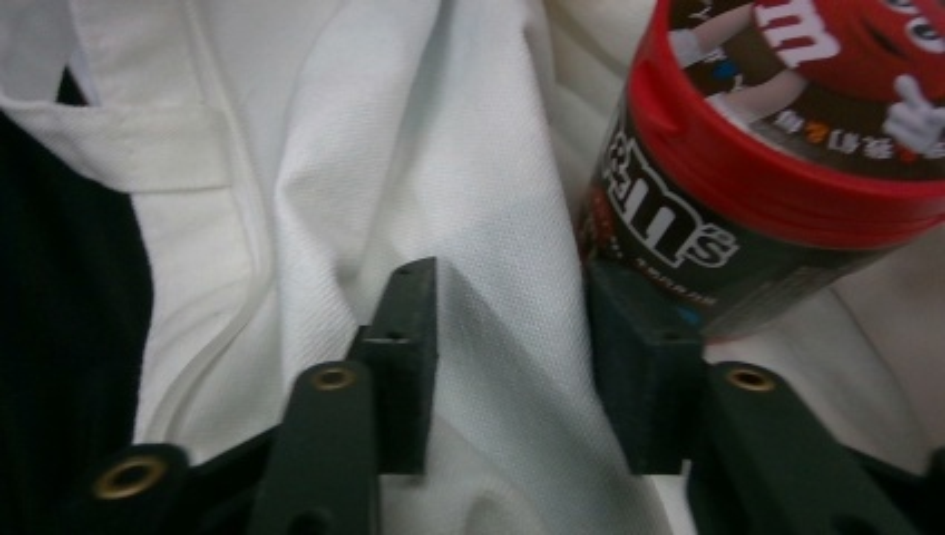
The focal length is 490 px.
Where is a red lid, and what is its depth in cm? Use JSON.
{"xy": [812, 206], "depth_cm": 7.5}
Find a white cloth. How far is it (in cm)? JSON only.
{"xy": [335, 139], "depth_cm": 12.1}
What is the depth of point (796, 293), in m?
0.10
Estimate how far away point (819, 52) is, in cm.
7.8
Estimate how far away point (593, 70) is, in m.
0.17
